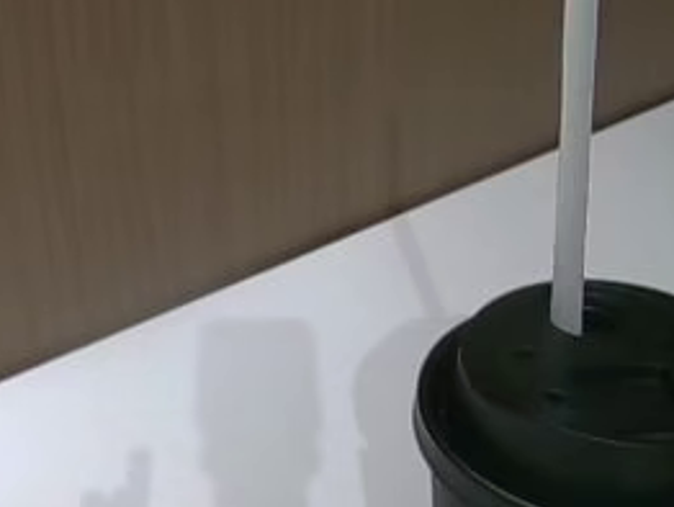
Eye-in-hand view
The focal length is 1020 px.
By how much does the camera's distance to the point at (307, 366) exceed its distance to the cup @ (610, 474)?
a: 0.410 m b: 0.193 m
b: 0.193 m
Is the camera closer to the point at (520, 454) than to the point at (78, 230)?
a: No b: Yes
b: Yes
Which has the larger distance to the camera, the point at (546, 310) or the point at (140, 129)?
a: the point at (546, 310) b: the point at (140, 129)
b: the point at (140, 129)
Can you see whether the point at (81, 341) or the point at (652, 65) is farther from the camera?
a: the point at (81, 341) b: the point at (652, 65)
b: the point at (652, 65)
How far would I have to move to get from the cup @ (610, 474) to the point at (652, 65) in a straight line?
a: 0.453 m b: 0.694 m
a: 0.453 m
